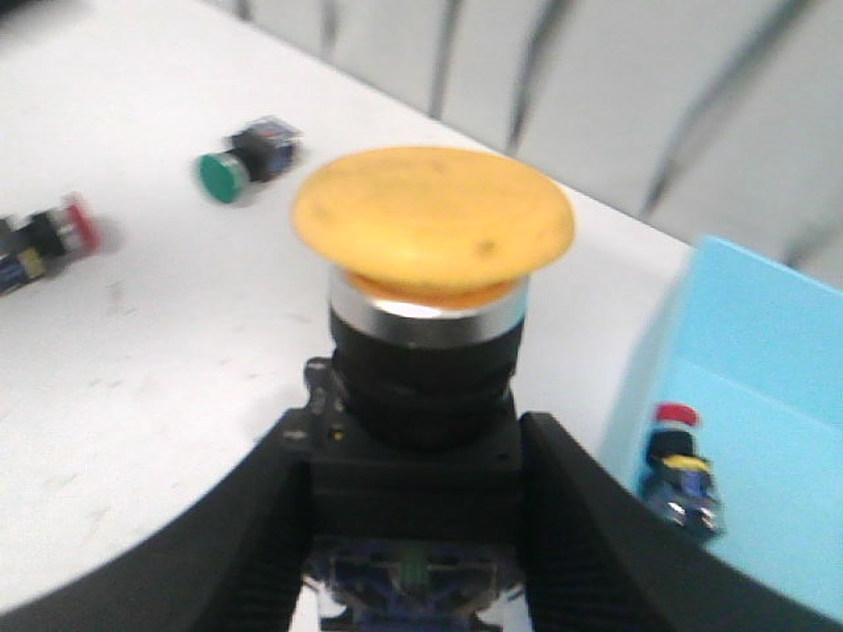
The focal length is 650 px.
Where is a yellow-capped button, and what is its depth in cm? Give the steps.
Position in the image: (426, 220)
Edges: (294, 221), (573, 221)
Apparent size = 573 - 294 = 279 px
True size ≈ 4.0 cm
Depth = focal length × true size / apparent size = 650 × 4.0 / 279 = 9.3 cm
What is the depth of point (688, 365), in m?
0.460
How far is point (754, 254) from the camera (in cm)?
39.2
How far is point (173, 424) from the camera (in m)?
0.369
